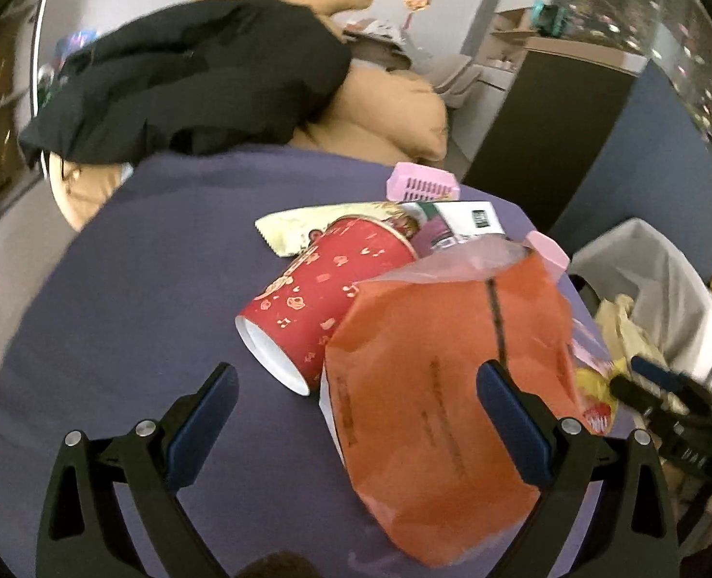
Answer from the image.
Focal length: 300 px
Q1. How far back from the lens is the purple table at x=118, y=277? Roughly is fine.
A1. 0.16 m

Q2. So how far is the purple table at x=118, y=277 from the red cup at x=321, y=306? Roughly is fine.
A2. 0.16 m

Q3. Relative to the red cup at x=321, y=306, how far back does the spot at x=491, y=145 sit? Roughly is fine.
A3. 0.59 m

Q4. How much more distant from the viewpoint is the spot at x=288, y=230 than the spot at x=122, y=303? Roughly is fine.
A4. 0.06 m

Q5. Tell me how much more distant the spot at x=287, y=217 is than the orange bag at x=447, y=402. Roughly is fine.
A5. 0.10 m

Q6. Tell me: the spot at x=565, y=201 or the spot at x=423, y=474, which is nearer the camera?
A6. the spot at x=423, y=474

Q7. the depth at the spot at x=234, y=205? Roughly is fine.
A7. 0.24 m

